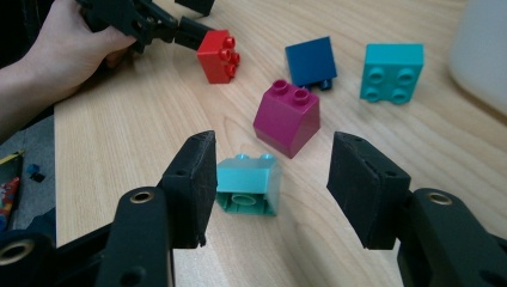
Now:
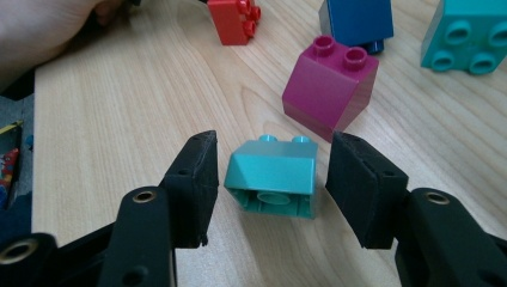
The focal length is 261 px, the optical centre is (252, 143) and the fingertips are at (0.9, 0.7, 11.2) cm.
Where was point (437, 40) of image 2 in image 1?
[364, 79]
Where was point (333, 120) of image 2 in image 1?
[288, 142]
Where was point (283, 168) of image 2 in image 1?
[254, 176]
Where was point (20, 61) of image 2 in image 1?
[43, 100]
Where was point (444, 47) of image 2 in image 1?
[370, 84]
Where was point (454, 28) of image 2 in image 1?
[372, 72]
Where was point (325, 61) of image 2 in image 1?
[282, 98]
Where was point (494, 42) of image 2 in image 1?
[401, 82]
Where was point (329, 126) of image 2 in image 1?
[287, 146]
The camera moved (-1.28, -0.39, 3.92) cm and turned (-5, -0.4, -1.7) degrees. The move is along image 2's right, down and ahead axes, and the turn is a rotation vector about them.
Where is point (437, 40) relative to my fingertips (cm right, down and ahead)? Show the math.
Same point in image 1: (364, 79)
Lens distortion: small
Without the rotation = (364, 79) rotated by (5, 0.4, 1.7) degrees = (371, 58)
Shift in x = 371 - 437 = -66 px
Pixels from centre = 371 - 252 = 119 px
Depth = (focal length * move right - pixels from centre * move ahead) / shift = (261 * (-1.28) - 119 * 3.92) / (-66) = (-334.08 - 466.48) / (-66) = -800.56 / (-66) = 12.1 cm
Right of the camera ≈ 8.7 cm
Down from the camera ≈ -4.9 cm
Offset = (right, down, depth) - fingertips = (8.7, -4.9, 12.1) - (0.9, 0.7, 11.2) = (7.8, -5.6, 0.9) cm
Would the fingertips close on that exact spot? no
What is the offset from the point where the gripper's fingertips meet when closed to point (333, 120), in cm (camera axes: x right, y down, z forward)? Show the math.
Same point in image 1: (288, 142)
Lens distortion: small
Without the rotation = (288, 142) rotated by (5, 0.4, 1.7) degrees = (290, 120)
Shift in x = 290 - 333 = -43 px
Pixels from centre = 290 - 252 = 38 px
Depth = (focal length * move right - pixels from centre * move ahead) / shift = (261 * (-1.28) - 38 * 3.92) / (-43) = (-334.08 - 148.96) / (-43) = -483.04 / (-43) = 11.2 cm
Right of the camera = (x - centre x) * depth / focal length = (333 - 252) * 11.2 / 261 = 3.5 cm
Down from the camera = (y - centre y) * depth / focal length = (120 - 143) * 11.2 / 261 = -1.0 cm
Offset = (right, down, depth) - fingertips = (3.5, -1.0, 11.2) - (0.9, 0.7, 11.2) = (2.6, -1.7, 0.0) cm
Would the fingertips close on that exact spot? maybe
